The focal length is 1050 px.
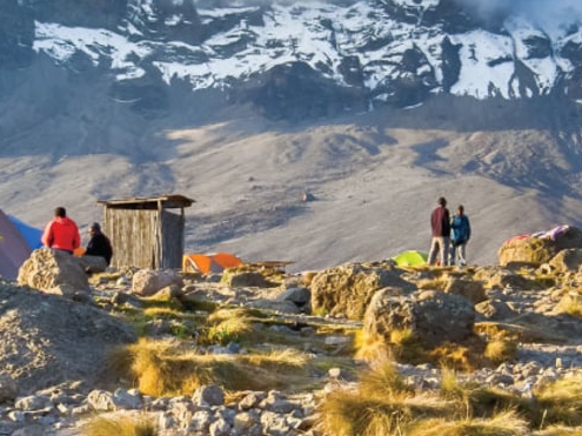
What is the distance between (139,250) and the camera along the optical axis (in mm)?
28944

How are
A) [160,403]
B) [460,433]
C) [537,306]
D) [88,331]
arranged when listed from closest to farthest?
[460,433], [160,403], [88,331], [537,306]

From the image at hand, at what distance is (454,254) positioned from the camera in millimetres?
29374

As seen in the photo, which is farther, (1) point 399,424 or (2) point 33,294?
(2) point 33,294

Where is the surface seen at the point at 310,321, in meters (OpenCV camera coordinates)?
(0.24, 1.25, 12.75)

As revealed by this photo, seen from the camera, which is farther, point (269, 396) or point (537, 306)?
point (537, 306)

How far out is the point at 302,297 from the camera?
49.6 feet

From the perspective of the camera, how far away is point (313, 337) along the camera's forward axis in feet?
38.2

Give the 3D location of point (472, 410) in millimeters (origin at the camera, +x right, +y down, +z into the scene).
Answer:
(1227, 1309, 7216)

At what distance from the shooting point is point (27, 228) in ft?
132

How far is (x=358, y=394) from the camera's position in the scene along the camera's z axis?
7328 mm

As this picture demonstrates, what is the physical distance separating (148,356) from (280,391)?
110 centimetres

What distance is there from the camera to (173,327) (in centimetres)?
1083

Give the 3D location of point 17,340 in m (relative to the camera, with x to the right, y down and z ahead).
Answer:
(-2.23, 1.00, 8.50)

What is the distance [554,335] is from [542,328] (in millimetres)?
401

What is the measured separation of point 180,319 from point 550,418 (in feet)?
17.9

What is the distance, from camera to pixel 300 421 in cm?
689

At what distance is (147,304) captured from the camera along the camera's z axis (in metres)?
12.8

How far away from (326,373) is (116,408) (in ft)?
8.26

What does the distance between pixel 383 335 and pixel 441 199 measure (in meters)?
16.1

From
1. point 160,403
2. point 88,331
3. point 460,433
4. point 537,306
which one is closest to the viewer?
point 460,433

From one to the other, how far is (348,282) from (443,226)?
35.6ft

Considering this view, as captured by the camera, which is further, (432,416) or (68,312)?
(68,312)
